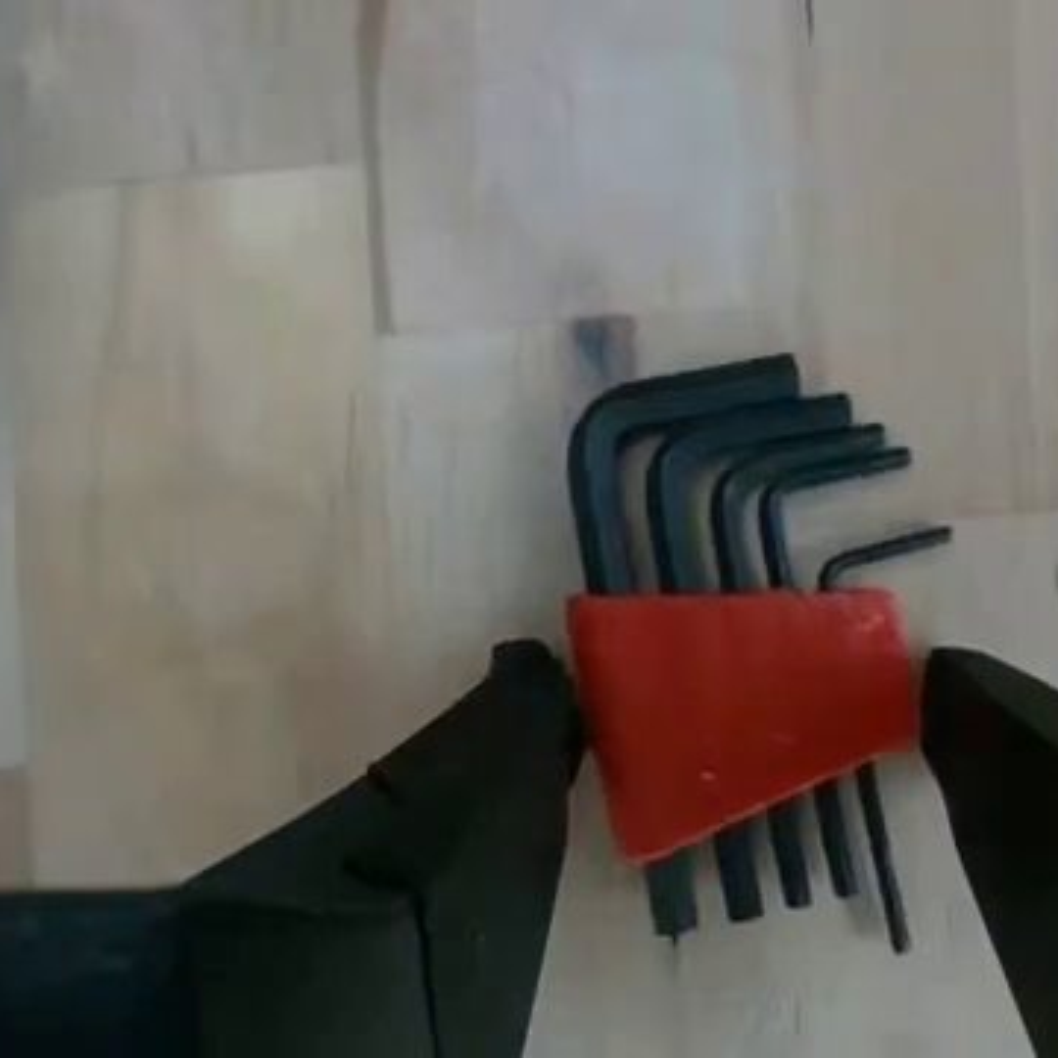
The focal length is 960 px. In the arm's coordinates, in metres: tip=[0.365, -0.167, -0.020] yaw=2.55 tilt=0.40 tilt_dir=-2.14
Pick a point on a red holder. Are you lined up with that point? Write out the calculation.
Red holder: pixel (745, 721)
Where the gripper would land: (765, 694)
Error right in the picture: about -0.003 m
Error up in the picture: about -0.001 m
Picture right, in the arm's axes = (cos(yaw), sin(yaw)) = (cos(2.55), sin(2.55)) = (-0.830, 0.558)
Picture up, in the arm's axes = (-sin(yaw), cos(yaw)) = (-0.558, -0.830)
Move = error right * picture right + error up * picture up = -0.003 * (-0.830, 0.558) + (-0.001) * (-0.558, -0.830) = (0.003, -0.001) m
Goal = tip + move = (0.365, -0.167) + (0.003, -0.001) = (0.368, -0.168) m
Distance to move = sqrt(0.003^2 + (-0.001)^2) = 0.003 m
Lined up (within 0.02 m)? 0.003 < 0.02, so yes
